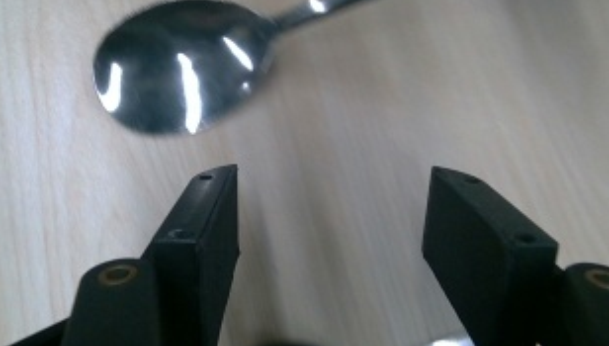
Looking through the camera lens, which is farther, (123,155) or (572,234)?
(572,234)

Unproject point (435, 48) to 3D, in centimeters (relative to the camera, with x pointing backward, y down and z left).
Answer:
(-15.1, -4.4, -4.6)

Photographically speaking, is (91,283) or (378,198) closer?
(91,283)

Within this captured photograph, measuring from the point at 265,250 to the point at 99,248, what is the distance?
0.153 ft

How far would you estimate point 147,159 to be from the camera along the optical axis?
12.5 cm

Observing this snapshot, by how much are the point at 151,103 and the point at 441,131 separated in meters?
0.09

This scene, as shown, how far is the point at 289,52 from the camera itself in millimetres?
139

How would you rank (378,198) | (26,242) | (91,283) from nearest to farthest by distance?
1. (91,283)
2. (26,242)
3. (378,198)

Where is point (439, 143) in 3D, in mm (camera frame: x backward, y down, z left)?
(-146, -10, -45)

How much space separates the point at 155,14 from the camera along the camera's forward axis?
0.13 m

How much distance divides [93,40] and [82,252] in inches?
2.47

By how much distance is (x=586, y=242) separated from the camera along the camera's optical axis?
15.1cm

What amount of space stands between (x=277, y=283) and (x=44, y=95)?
87mm

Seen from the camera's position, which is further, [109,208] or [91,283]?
[109,208]

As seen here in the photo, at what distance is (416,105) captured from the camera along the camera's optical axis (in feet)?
0.48

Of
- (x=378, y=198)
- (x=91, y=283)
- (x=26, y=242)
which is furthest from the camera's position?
(x=378, y=198)

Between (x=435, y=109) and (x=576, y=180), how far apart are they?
0.06m

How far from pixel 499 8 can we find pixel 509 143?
5.1cm

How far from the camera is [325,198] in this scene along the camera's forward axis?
0.13 metres

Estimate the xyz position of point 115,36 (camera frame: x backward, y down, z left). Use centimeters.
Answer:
(-12.6, -4.1, 5.7)

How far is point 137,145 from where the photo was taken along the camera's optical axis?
0.409 feet

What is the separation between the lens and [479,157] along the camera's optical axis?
0.485ft

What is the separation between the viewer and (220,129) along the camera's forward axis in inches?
5.14
